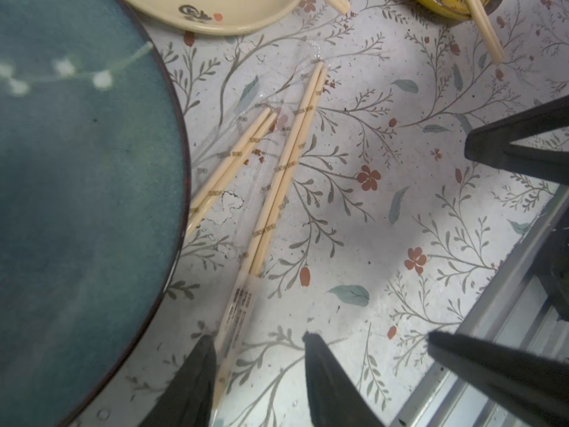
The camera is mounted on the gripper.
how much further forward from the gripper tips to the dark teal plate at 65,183 3.2 cm from the fingertips.
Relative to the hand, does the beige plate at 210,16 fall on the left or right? left
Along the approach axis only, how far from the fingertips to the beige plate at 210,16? 10.4 cm or so.
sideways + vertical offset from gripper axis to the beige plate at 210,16 The sideways and vertical offset from the gripper's axis to the beige plate at 210,16 is 3.1 cm to the left and 11.9 cm up.
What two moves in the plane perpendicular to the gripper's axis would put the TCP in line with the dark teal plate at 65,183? You'd move 8.4 cm to the left and 5.3 cm up.
